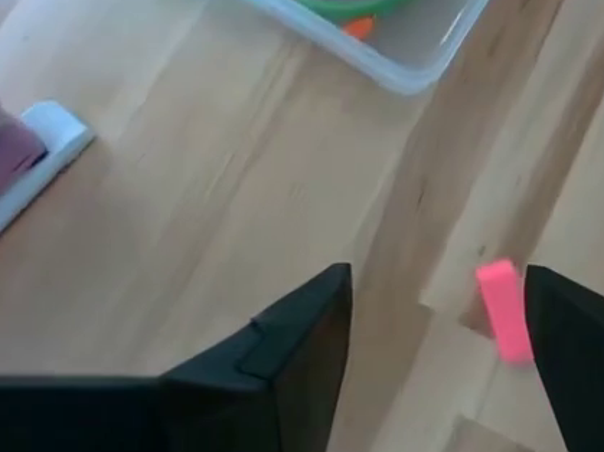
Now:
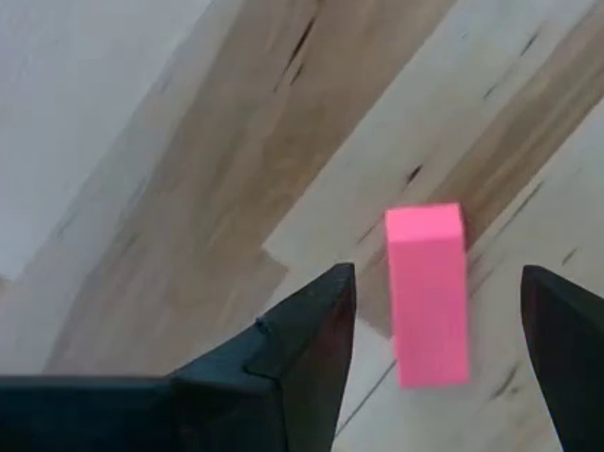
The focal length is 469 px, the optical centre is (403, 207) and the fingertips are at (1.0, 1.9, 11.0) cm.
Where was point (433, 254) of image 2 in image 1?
[503, 284]
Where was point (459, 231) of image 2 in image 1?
[512, 270]
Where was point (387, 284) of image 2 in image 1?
[485, 306]
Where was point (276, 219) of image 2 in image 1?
[424, 282]
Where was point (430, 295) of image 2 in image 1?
[508, 306]
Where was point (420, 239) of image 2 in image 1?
[495, 278]
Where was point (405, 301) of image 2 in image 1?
[496, 312]
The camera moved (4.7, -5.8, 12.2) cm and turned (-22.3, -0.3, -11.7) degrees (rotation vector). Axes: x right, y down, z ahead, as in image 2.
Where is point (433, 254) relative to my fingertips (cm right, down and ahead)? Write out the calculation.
Match in image 1: (503, 284)
Lens distortion: small
Corrected for the turn = (503, 284) rotated by (22.3, 0.3, 11.7) degrees = (507, 120)
Shift in y = 120 - 254 = -134 px
Pixels from centre = 120 - 207 = -87 px
Depth = (focal length * move down - pixels from centre * move ahead) / shift = (469 * (-5.8) - (-87) * 12.2) / (-134) = (-2720.2 - (-1061.4)) / (-134) = -1658.8 / (-134) = 12.4 cm
Right of the camera = (x - centre x) * depth / focal length = (433 - 403) * 12.4 / 469 = 0.8 cm
Down from the camera = (y - centre y) * depth / focal length = (254 - 207) * 12.4 / 469 = 1.2 cm
From the fingertips = (right, down, depth) - fingertips = (0.8, 1.2, 12.4) - (1.0, 1.9, 11.0) = (-0.2, -0.7, 1.4) cm
Between the fingers? no
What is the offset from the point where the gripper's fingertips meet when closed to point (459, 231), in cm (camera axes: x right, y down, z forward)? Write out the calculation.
Match in image 1: (512, 270)
Lens distortion: small
Corrected for the turn = (512, 270) rotated by (22.3, 0.3, 11.7) degrees = (520, 108)
Shift in y = 108 - 231 = -123 px
Pixels from centre = 108 - 207 = -99 px
Depth = (focal length * move down - pixels from centre * move ahead) / shift = (469 * (-5.8) - (-99) * 12.2) / (-123) = (-2720.2 - (-1207.8)) / (-123) = -1512.4 / (-123) = 12.3 cm
Right of the camera = (x - centre x) * depth / focal length = (459 - 403) * 12.3 / 469 = 1.5 cm
Down from the camera = (y - centre y) * depth / focal length = (231 - 207) * 12.3 / 469 = 0.6 cm
From the fingertips = (right, down, depth) - fingertips = (1.5, 0.6, 12.3) - (1.0, 1.9, 11.0) = (0.5, -1.3, 1.3) cm
Between the fingers? no
